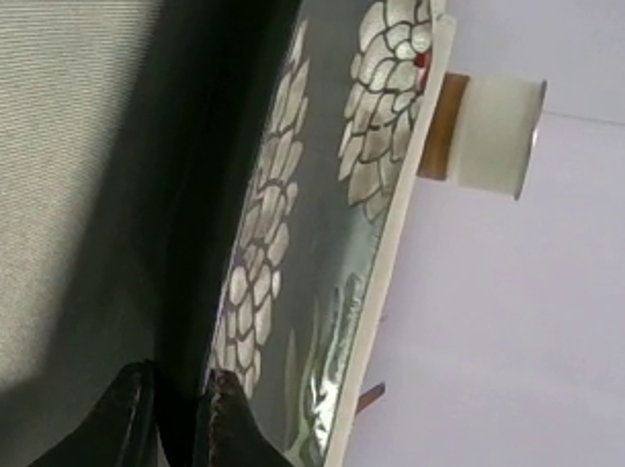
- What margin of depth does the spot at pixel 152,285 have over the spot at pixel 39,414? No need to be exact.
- Roughly 4cm farther from the camera.
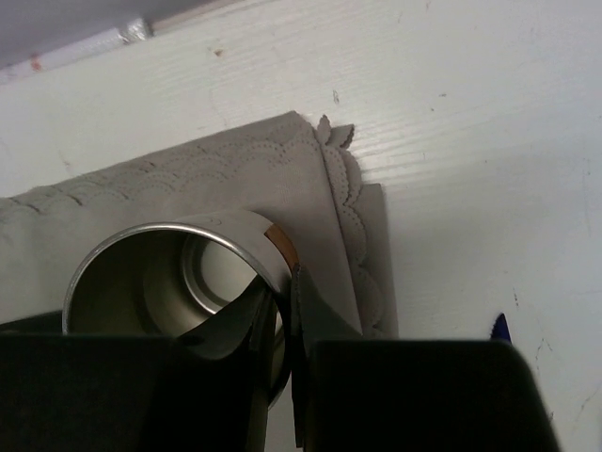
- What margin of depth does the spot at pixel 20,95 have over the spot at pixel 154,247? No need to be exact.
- Roughly 10cm farther from the camera.
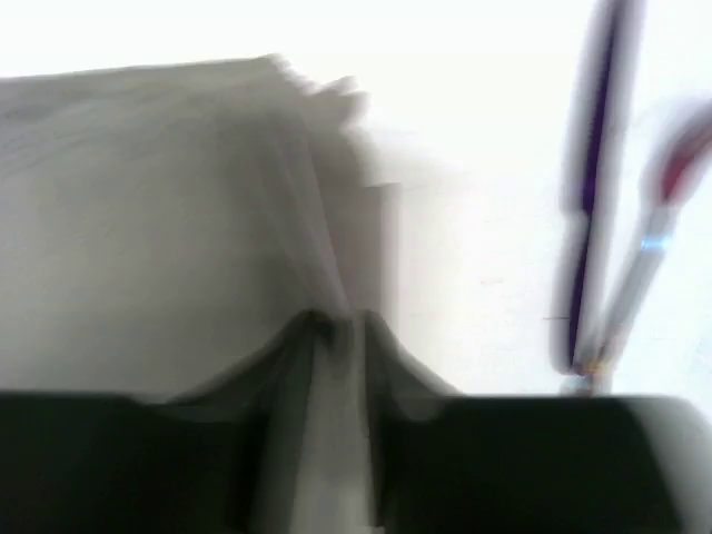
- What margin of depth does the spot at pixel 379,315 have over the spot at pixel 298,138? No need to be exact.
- Roughly 4cm farther from the camera.
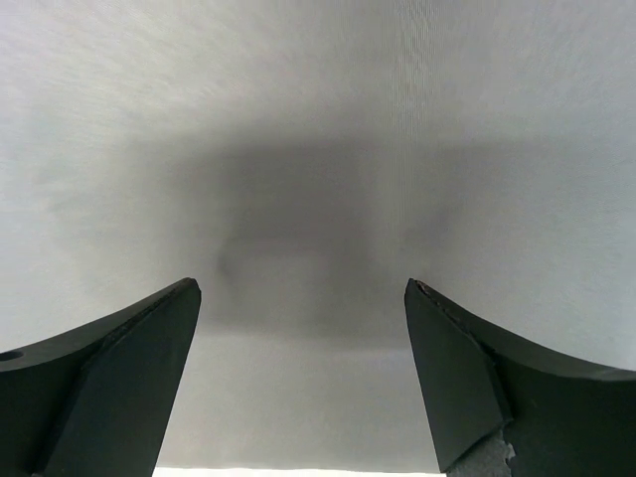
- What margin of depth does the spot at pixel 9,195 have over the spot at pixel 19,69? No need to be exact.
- Roughly 3cm farther from the camera.
